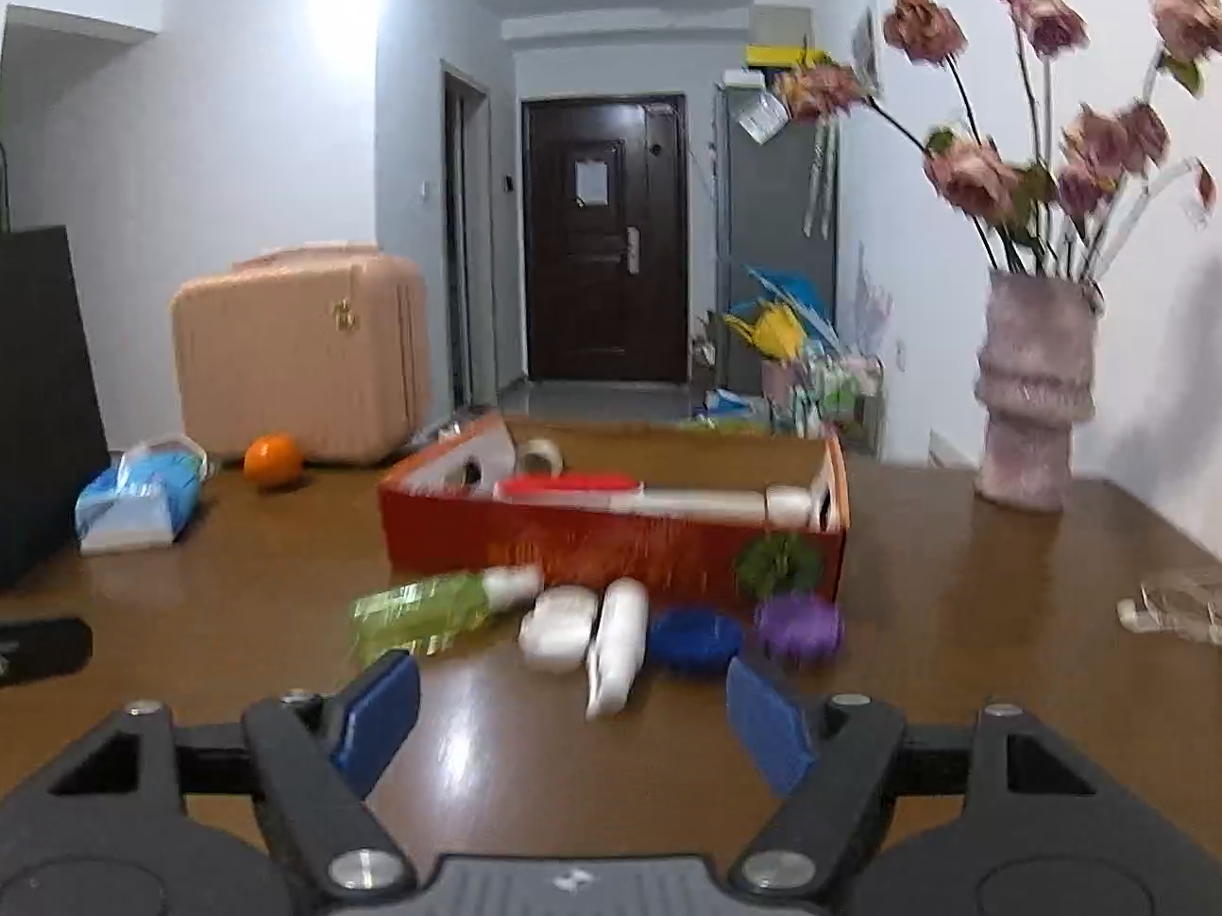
<question>If the green spiky ball at x=777, y=557 got shoved toward the tissue pack at x=141, y=492, would it move to the right from the camera's view?</question>
<answer>No</answer>
<question>Dragging the mouse pointer from the tape roll at x=537, y=455 to the green spiky ball at x=777, y=557 in this image, which way would it move, right or left?</question>
<answer>Right</answer>
<question>Turn the photo upside down with a half-turn. Is the tape roll at x=537, y=455 then to the left or right of the purple spiky ball at x=801, y=625?</question>
<answer>Right</answer>
<question>If you convert top-origin pixel y to y-up coordinates using y' = height - y, which has the larger y', the blue spiky disc at x=696, y=636 or the tissue pack at x=141, y=492?</question>
<answer>The tissue pack</answer>
